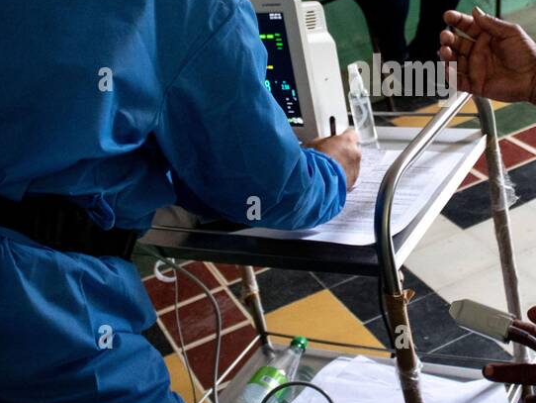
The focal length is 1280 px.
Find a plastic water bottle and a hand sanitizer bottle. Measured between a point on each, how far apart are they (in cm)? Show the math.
Plastic water bottle: at (260, 390), depth ≈ 215.6 cm
Hand sanitizer bottle: at (361, 108), depth ≈ 200.7 cm
Gap in the image plane ≈ 50.3 cm
Depth gap = 215.6 - 200.7 = 14.9 cm
Distance = sqrt(gap in the image plane^2 + depth gap^2) = sqrt(50.3^2 + 14.9^2) = 52.5 cm
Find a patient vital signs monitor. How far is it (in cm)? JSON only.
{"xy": [301, 63], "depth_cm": 182.3}
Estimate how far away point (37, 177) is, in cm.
140.0
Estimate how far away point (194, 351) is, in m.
2.42
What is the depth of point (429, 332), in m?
2.35
